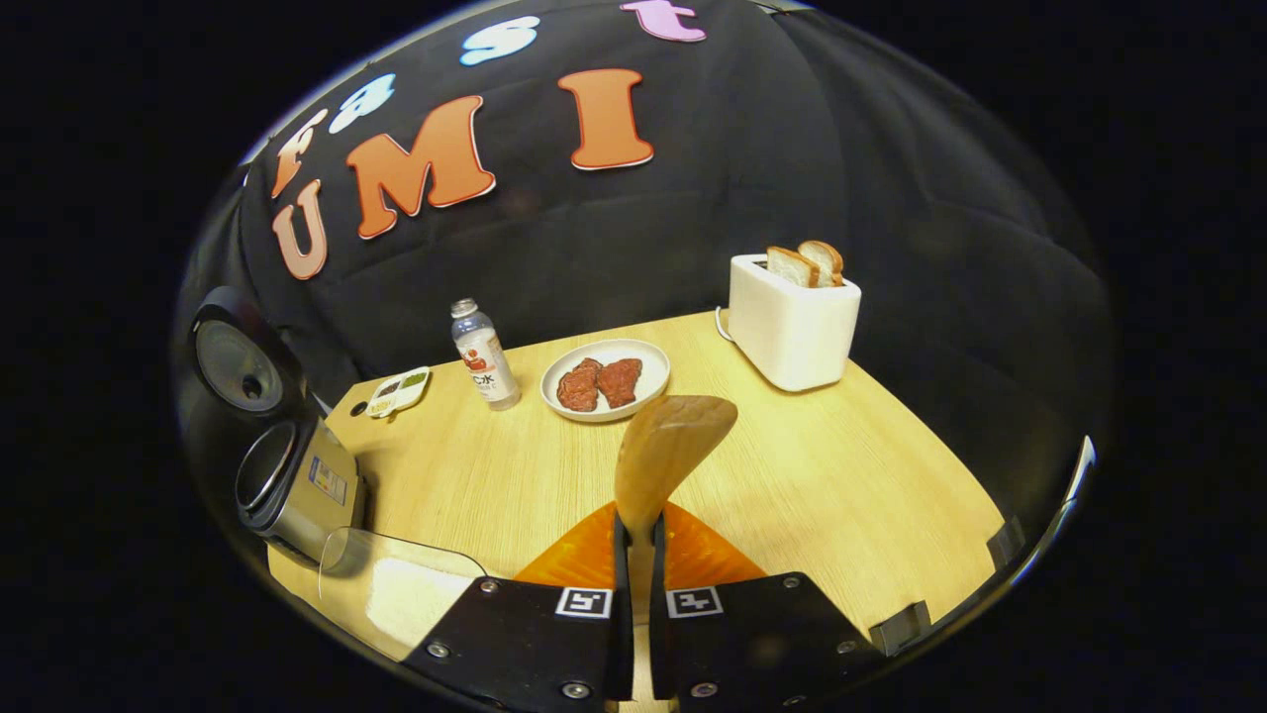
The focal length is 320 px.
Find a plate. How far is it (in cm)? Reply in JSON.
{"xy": [609, 350], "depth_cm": 53.4}
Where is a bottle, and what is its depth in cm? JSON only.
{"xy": [477, 343], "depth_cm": 40.0}
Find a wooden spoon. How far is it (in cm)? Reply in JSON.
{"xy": [679, 427], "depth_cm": 9.2}
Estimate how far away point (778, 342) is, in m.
0.365
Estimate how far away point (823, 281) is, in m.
0.331
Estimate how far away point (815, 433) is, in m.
0.324
